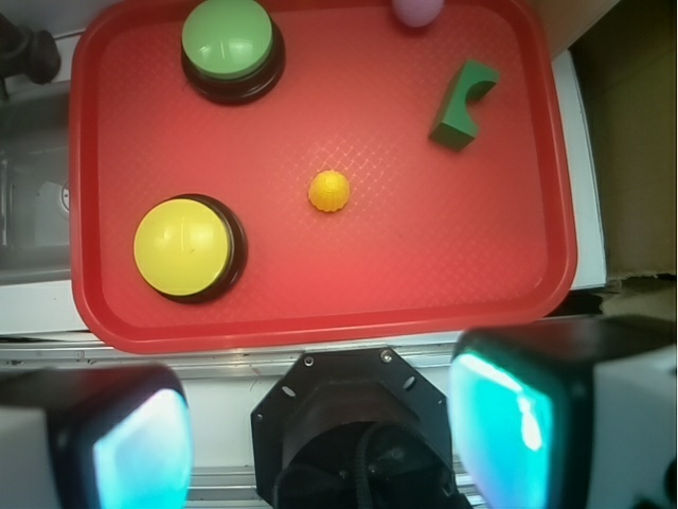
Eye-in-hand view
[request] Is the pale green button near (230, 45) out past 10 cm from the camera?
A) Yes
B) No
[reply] A
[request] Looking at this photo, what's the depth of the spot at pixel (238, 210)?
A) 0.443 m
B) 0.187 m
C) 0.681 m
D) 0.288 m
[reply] D
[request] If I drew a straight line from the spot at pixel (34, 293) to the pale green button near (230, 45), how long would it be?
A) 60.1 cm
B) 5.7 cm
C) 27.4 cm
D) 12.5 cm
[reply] C
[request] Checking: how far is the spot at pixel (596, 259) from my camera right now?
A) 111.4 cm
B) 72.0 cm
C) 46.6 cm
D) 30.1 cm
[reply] D
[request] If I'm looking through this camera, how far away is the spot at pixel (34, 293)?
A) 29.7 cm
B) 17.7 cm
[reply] A
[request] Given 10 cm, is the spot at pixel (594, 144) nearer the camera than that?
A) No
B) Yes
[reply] A
